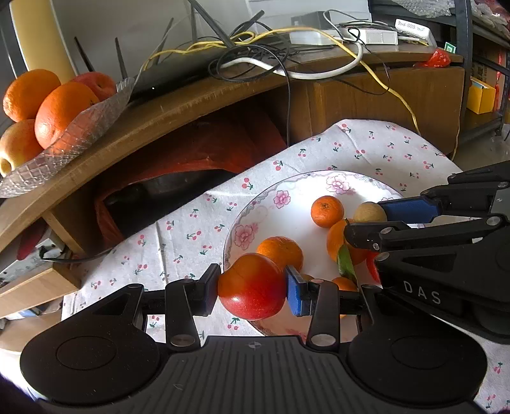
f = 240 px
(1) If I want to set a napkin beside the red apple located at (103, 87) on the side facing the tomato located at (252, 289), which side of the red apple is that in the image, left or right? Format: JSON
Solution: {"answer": "right"}
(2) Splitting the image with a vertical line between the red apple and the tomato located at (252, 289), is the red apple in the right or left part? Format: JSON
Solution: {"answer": "left"}
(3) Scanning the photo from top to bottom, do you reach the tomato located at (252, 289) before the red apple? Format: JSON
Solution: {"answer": "no"}
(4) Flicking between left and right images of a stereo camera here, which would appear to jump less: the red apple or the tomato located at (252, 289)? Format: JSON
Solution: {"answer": "the red apple"}
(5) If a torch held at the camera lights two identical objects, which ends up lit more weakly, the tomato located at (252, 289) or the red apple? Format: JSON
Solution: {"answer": "the red apple"}
